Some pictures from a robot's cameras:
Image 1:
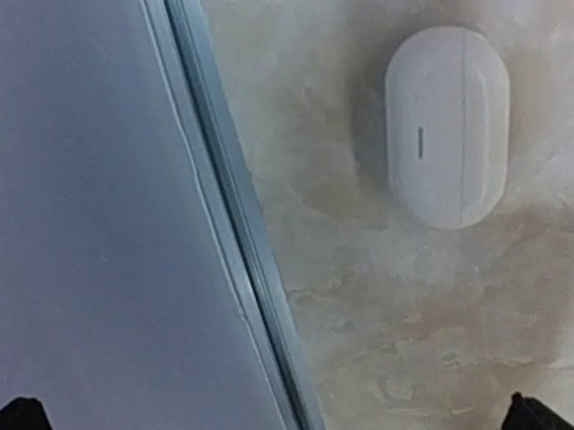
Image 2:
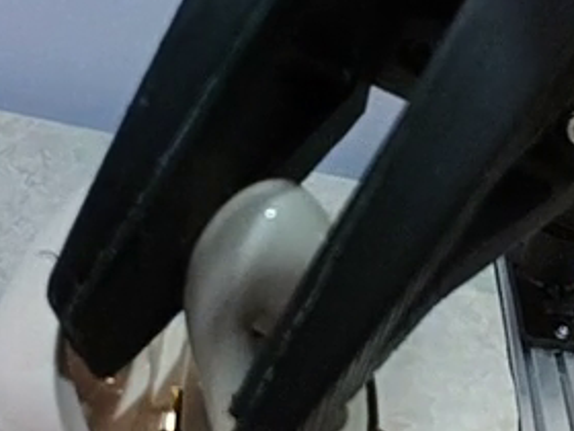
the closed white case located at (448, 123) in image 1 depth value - 159 mm
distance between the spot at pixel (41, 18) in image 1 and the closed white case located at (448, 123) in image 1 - 150 mm
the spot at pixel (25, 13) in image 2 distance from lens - 813 mm
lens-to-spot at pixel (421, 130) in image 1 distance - 162 mm
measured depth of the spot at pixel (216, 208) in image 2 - 70 mm
